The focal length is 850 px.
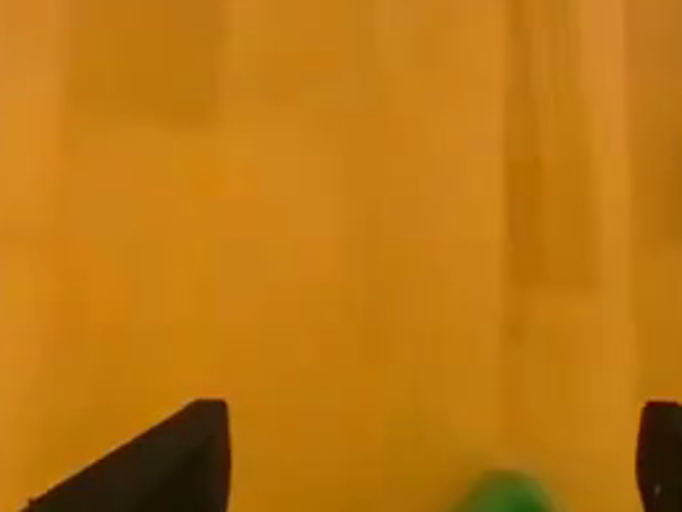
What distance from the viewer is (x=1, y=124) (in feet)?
0.841

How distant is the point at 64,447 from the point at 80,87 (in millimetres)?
109

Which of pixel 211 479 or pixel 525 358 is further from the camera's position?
pixel 525 358

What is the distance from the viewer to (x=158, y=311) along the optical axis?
0.256 metres

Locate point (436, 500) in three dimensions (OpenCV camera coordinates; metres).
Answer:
(0.030, 0.078, 0.266)

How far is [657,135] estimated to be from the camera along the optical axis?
1.045ft

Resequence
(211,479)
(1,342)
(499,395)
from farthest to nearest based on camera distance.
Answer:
1. (499,395)
2. (1,342)
3. (211,479)

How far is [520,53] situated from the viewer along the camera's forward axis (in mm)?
310

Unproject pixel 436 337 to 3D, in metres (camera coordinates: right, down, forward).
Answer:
(0.031, 0.027, 0.278)

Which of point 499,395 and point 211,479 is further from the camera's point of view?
point 499,395

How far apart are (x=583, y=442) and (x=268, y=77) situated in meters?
0.161

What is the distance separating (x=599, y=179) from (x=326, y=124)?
102 mm

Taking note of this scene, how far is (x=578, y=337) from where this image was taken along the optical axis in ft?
0.957

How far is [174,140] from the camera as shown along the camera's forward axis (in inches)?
10.60

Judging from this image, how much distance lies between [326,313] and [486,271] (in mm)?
58

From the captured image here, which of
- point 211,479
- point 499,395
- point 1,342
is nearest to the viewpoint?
point 211,479

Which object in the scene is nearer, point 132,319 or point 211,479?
point 211,479

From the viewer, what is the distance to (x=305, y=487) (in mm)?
256

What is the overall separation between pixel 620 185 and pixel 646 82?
4.4 cm

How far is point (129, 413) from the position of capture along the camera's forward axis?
24.7 centimetres

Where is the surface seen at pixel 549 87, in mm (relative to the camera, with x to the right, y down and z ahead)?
(76, -60, 310)

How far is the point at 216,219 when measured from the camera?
0.877 ft

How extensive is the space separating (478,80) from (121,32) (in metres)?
0.122
